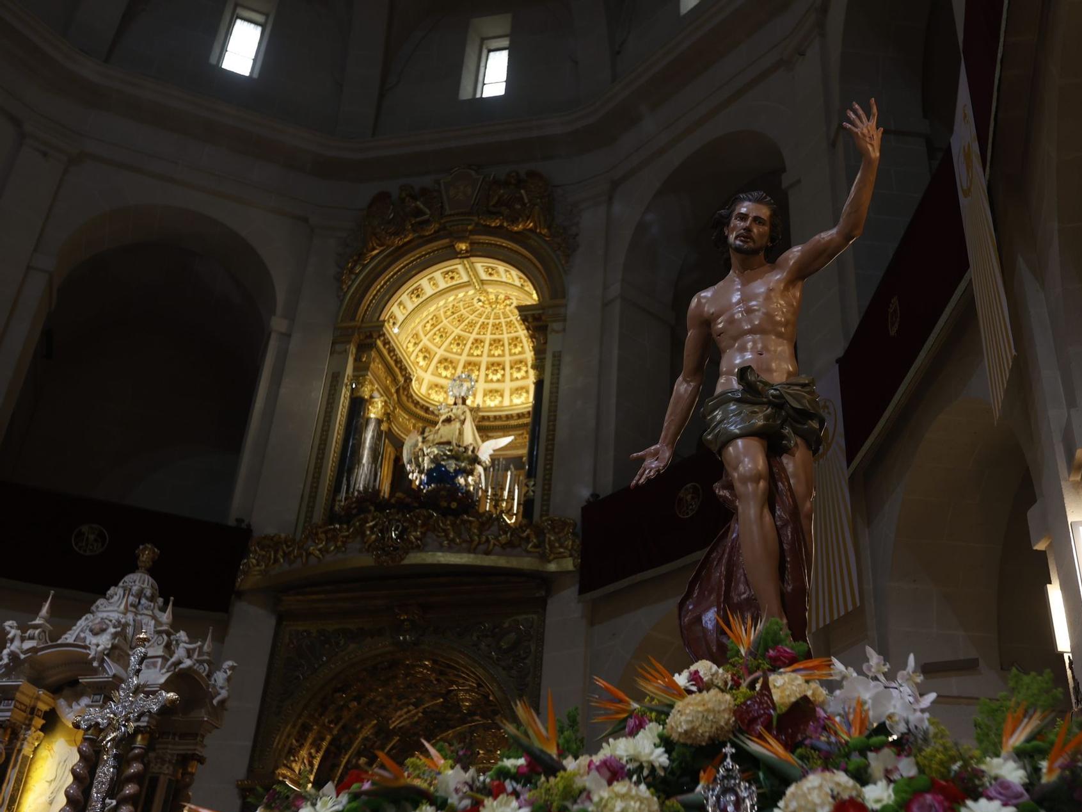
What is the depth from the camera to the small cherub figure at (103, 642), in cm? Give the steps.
Edges: (118, 622), (89, 659)
True size parallel to the image plane: about 32.8 cm
Size in the image = sqrt((118 - 89)^2 + (659 - 622)^2) = 47 px
Focal length: about 1050 px
Depth = focal length * true size / size in the image = 1050 * 32.8 / 47 = 732.8 cm
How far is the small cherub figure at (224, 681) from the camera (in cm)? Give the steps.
Edges: (228, 660), (215, 706)
True size parallel to the image plane: about 33.2 cm
Size in the image = sqrt((228 - 215)^2 + (706 - 660)^2) = 48 px
Depth = focal length * true size / size in the image = 1050 * 33.2 / 48 = 726.2 cm
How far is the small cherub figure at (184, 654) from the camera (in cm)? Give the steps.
Edges: (183, 631), (165, 673)
True size parallel to the image plane: about 31.0 cm
Size in the image = sqrt((183 - 165)^2 + (673 - 631)^2) = 46 px
Depth = focal length * true size / size in the image = 1050 * 31.0 / 46 = 707.6 cm
